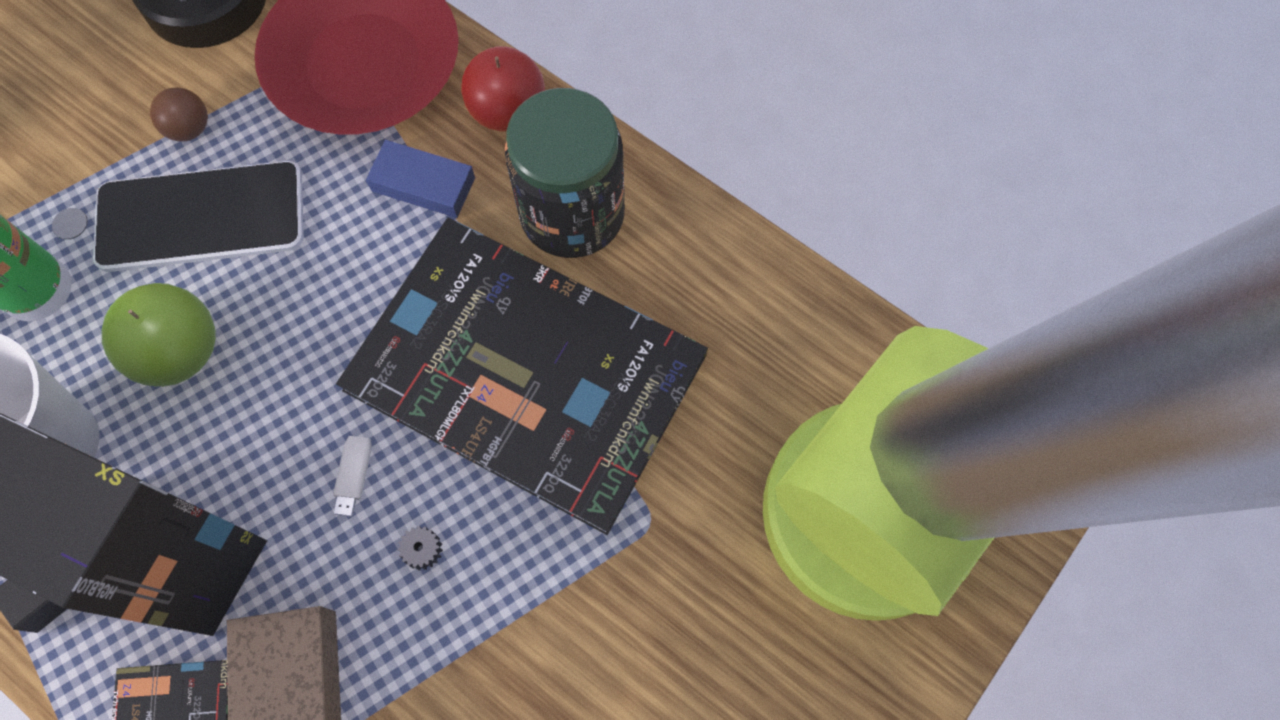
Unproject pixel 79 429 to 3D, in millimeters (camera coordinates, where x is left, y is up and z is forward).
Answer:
(369, -46, 672)

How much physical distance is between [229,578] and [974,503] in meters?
0.46

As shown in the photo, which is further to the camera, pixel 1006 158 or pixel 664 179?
pixel 1006 158

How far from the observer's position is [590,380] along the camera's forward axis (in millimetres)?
702

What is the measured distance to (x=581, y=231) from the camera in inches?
27.85

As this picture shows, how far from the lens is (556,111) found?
0.67 m

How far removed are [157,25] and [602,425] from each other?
18.58 inches

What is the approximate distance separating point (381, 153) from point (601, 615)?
1.224 feet

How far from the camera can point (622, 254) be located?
2.471ft

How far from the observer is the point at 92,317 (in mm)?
736

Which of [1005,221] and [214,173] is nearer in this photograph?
[214,173]

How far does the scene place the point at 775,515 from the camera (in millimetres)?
654

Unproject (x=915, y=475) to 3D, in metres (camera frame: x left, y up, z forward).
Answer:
(-0.127, -0.053, 0.470)

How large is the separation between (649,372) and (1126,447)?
41.2 cm

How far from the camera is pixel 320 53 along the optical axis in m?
0.81

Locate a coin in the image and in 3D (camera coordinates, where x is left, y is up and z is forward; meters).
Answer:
[69,223], at (0.424, 0.101, 0.758)

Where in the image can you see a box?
(113, 538)

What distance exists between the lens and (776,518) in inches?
25.72

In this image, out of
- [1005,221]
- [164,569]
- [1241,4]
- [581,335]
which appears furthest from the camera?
[1241,4]
